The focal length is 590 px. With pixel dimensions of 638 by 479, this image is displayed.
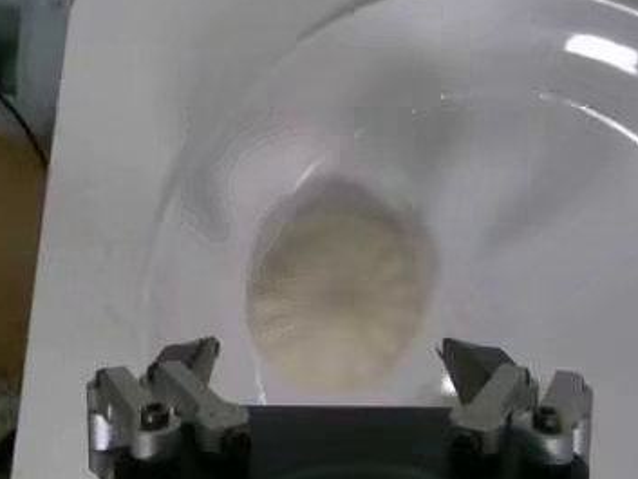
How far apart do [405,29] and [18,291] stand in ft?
3.39

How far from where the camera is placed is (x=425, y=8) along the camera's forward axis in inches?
10.16

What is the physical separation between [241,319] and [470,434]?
0.519 ft

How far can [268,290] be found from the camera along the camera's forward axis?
258 mm

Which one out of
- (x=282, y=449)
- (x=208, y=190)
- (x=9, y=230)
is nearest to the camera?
(x=282, y=449)

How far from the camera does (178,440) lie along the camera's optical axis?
14.6cm

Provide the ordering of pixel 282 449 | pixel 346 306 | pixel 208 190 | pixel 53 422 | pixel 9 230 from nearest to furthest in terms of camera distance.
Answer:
pixel 282 449 → pixel 346 306 → pixel 208 190 → pixel 53 422 → pixel 9 230

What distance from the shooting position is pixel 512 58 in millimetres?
266

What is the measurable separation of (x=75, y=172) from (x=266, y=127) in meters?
0.10

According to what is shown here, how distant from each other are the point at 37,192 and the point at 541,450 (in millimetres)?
1080

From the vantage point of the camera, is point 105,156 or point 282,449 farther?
point 105,156

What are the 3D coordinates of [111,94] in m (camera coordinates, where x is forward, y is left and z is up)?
(0.289, 0.104, 0.072)

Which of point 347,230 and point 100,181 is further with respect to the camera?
point 100,181

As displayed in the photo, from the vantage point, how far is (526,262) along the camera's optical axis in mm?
283

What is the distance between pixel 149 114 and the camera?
0.949 ft

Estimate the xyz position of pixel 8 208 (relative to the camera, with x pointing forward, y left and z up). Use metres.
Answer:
(1.065, 0.571, 0.056)

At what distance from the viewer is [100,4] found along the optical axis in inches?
11.28

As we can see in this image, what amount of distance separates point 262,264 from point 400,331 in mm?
67

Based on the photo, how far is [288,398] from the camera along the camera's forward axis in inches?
11.33

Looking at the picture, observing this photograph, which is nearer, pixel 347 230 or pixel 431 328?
pixel 347 230

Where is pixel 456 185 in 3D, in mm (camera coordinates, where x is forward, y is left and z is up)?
(281, -65, 26)

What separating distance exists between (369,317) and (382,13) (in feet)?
0.44

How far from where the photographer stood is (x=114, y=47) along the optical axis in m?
0.29
